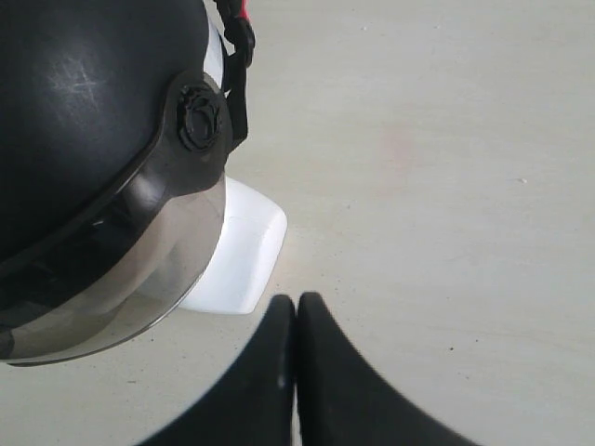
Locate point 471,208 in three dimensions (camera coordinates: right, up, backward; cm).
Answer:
(18.9, -0.6, -49.5)

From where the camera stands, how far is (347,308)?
0.478m

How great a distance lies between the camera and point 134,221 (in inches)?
8.24

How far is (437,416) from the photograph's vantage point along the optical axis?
0.420 m

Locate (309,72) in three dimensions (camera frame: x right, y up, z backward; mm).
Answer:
(18, 177, -623)

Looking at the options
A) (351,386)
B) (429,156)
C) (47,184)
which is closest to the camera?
(351,386)

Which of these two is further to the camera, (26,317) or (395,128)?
(395,128)

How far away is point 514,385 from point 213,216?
0.329m

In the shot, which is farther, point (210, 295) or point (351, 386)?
point (210, 295)

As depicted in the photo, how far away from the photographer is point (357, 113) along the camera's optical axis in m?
0.578

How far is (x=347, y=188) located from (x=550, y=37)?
0.312m

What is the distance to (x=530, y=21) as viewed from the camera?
0.580m

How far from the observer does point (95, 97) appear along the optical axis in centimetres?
18.7

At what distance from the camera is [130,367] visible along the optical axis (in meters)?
0.499

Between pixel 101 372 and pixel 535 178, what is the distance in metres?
0.513

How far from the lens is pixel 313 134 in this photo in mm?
579

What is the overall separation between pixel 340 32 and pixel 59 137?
0.531m

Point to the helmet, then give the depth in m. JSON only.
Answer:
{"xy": [85, 122], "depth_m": 0.185}
